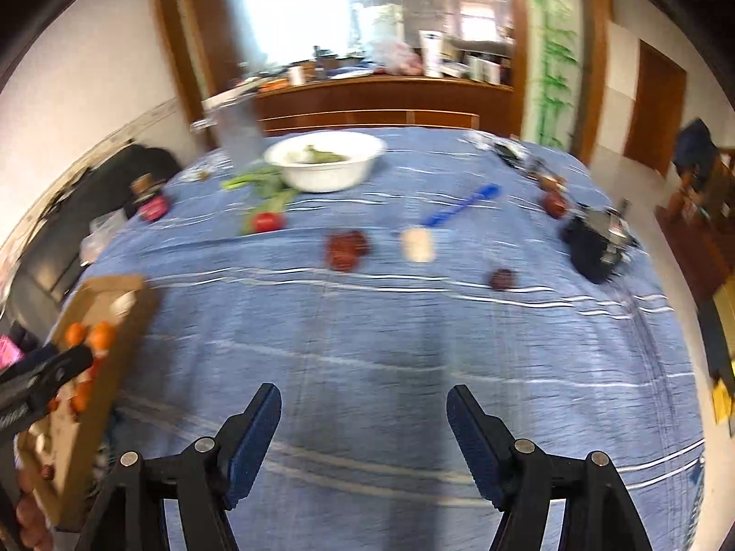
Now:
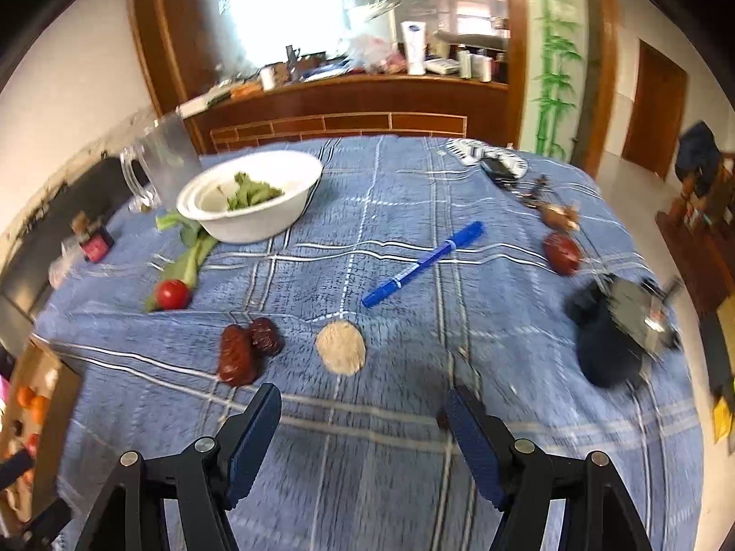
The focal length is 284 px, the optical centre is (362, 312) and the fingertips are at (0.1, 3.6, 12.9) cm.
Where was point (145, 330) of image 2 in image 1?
[235, 252]
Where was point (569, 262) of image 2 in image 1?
[559, 208]
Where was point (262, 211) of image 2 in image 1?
[338, 168]
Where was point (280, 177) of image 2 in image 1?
[343, 148]
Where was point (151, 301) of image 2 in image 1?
[244, 228]
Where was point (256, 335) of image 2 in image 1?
[355, 241]
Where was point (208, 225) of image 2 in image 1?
[293, 176]
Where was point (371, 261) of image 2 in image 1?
[423, 203]
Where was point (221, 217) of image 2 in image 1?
[306, 168]
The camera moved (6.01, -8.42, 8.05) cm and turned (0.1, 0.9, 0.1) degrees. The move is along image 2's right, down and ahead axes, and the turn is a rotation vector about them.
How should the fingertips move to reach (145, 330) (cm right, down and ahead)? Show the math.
In image 1: (235, 252)
Lens distortion: too large to triangulate
Estimated depth: about 21.2 cm
Right of the camera: about -20.7 cm
Down from the camera: about 1.7 cm
From the fingertips = (right, down, depth) - fingertips = (-20.7, 1.7, 21.2) - (0.1, 3.6, 12.9) = (-20.8, -1.9, 8.3) cm
Between the fingers? no
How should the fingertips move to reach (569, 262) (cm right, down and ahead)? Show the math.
In image 1: (559, 208)
Lens distortion: too large to triangulate
Estimated depth: about 18.9 cm
Right of the camera: about 17.3 cm
Down from the camera: about -4.2 cm
From the fingertips = (right, down, depth) - fingertips = (17.3, -4.2, 18.9) - (0.1, 3.6, 12.9) = (17.2, -7.8, 6.0) cm
Between the fingers? no
